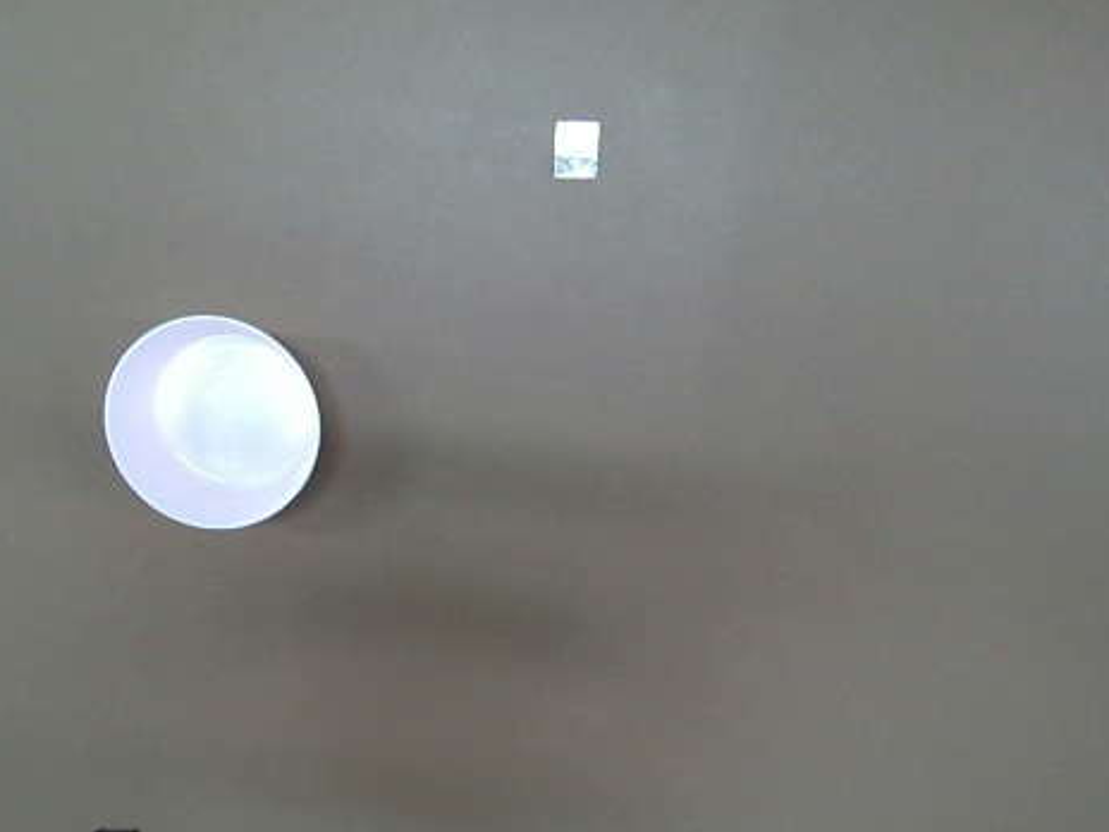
Q: Teleop here, how wide is the white bowl so I can set the jaws?
A) 4.8 in
B) 17.0 in
C) 9.0 in
A: A
Q: How far does the camera sit from the white bowl?
A) 10.9 in
B) 21.9 in
C) 44.1 in
D) 5.4 in
A: B
